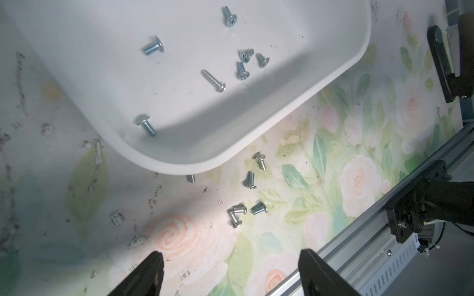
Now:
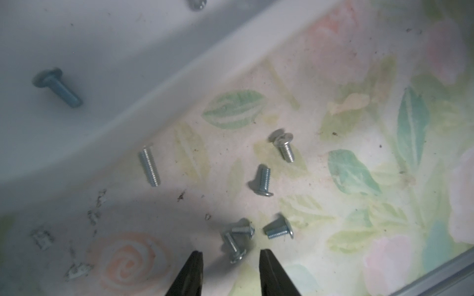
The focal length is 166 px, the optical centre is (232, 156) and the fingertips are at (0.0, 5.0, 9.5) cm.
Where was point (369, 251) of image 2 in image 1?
[306, 222]
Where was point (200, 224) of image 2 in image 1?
[215, 207]
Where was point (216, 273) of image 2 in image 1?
[224, 239]
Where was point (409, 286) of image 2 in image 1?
[328, 244]
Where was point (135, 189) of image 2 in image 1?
[179, 185]
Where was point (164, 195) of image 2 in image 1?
[195, 189]
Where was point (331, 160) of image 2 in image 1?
[283, 170]
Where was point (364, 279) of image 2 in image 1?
[305, 240]
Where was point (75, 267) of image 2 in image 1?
[136, 238]
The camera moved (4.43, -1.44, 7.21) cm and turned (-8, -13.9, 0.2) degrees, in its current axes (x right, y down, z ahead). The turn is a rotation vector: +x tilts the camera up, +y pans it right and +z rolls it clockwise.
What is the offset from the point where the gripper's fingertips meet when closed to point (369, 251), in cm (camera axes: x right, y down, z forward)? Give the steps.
Same point in image 1: (306, 222)
Lens distortion: small
Without the rotation = (306, 222) rotated by (8, 13.9, -0.2) degrees = (356, 204)
Parallax in y = 204 - 251 = -47 px
Pixels from centre = 204 - 156 = 48 px
Depth = (focal length × move down - pixels from centre × move ahead) / parallax = (166 × (-1.44) - 48 × 7.21) / (-47) = (-239.04 - 346.08) / (-47) = -585.12 / (-47) = 12.4 cm
Right of the camera ≈ 10.3 cm
Down from the camera ≈ 6.6 cm
From the fingertips = (right, down, depth) - fingertips = (10.3, 6.6, 12.4) - (0.0, 5.0, 9.5) = (10.3, 1.6, 2.9) cm
Between the fingers? no
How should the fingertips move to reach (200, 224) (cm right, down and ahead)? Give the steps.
Same point in image 1: (215, 207)
Lens distortion: small
Without the rotation = (215, 207) rotated by (8, 13.9, -0.2) degrees = (256, 183)
Parallax in x = 256 - 200 = 56 px
Pixels from centre = 256 - 232 = 24 px
Depth = (focal length × move right - pixels from centre × move ahead) / parallax = (166 × 4.43 - 24 × 7.21) / 56 = (735.38 - 173.04) / 56 = 562.34 / 56 = 10.0 cm
Right of the camera ≈ -1.9 cm
Down from the camera ≈ 3.8 cm
From the fingertips = (right, down, depth) - fingertips = (-1.9, 3.8, 10.0) - (0.0, 5.0, 9.5) = (-1.9, -1.2, 0.5) cm
Between the fingers? maybe
